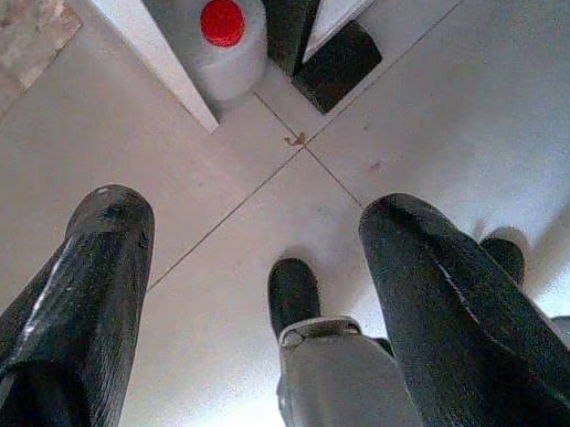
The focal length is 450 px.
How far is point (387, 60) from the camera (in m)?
0.644
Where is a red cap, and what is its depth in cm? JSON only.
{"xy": [222, 38], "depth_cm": 44.9}
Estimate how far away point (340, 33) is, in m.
0.613
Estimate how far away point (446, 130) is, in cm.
63.6
